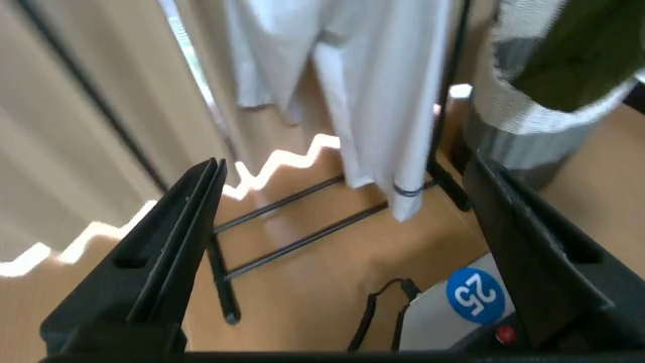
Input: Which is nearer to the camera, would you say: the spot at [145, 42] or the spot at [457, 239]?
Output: The spot at [145, 42]
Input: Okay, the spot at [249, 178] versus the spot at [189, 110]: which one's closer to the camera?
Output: The spot at [189, 110]
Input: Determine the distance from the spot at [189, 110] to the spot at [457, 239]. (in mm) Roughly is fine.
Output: ~820 mm
